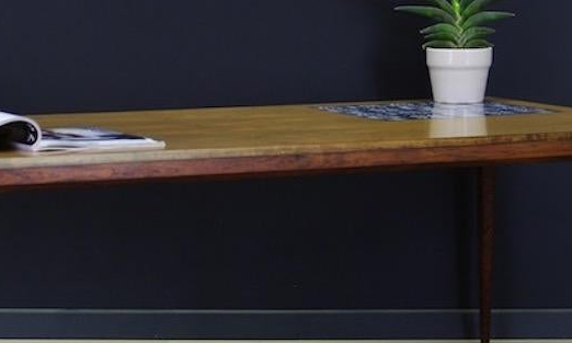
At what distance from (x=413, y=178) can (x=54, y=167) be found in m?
1.51

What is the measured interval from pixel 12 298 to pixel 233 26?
86 centimetres

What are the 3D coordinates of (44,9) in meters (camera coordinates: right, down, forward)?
(-0.58, -0.39, 3.86)

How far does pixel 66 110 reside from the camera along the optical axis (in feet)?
12.8

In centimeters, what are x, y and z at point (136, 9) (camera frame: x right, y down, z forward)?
(-36, -39, 389)

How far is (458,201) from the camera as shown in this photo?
13.1 ft

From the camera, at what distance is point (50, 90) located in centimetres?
388

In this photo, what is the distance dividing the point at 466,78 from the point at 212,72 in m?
0.67

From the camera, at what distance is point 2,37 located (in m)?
3.86

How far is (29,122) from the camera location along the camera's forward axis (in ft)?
9.01

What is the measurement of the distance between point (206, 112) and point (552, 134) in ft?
2.63

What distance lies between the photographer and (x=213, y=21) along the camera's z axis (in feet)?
12.8

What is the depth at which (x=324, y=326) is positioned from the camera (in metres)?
3.98

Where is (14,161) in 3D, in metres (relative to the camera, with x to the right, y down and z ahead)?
(-0.45, -0.02, 2.65)

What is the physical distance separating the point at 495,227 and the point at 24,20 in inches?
49.8

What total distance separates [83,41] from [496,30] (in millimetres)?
1003

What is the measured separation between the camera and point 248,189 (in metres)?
3.96

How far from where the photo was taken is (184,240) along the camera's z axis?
395 cm
